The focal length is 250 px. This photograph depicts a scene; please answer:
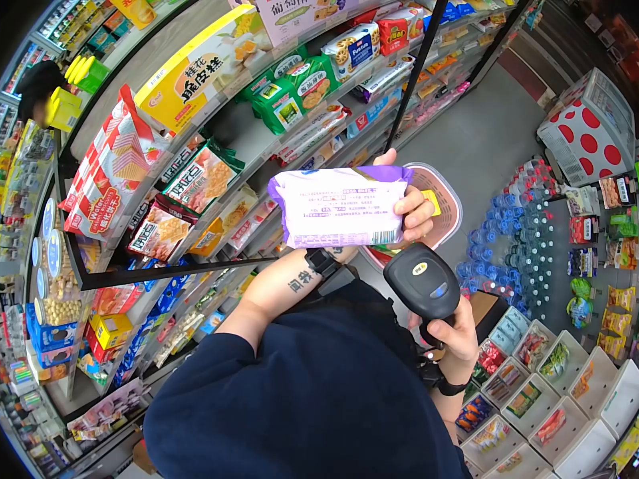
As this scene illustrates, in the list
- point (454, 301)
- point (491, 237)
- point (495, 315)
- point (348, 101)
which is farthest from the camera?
point (491, 237)

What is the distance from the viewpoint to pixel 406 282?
0.263 m

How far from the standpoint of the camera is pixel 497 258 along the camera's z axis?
1455 mm

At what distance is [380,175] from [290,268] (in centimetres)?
21.4

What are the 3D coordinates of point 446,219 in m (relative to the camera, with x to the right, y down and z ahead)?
(0.507, -0.086, 0.890)

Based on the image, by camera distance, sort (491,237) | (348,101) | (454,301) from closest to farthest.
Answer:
(454,301) < (348,101) < (491,237)

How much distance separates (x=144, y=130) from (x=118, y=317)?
1.818ft

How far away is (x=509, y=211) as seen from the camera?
1213 millimetres

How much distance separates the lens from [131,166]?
0.985ft

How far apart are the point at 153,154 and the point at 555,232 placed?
2003 millimetres

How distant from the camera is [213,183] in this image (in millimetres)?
461

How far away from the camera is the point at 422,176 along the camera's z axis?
0.900 meters

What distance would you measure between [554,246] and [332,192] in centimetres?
175.7

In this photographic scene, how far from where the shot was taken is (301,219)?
0.308m

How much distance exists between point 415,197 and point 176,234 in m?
0.473

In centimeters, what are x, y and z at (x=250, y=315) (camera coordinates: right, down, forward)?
(-11.1, 11.9, 36.8)

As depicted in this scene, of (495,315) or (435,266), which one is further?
(495,315)

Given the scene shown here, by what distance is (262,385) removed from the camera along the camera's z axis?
19.8 centimetres

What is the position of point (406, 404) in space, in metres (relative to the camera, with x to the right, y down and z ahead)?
(0.096, 0.186, 0.219)

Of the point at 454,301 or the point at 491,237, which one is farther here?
the point at 491,237

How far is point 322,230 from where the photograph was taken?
1.016ft

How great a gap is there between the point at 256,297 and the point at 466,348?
34.0 cm
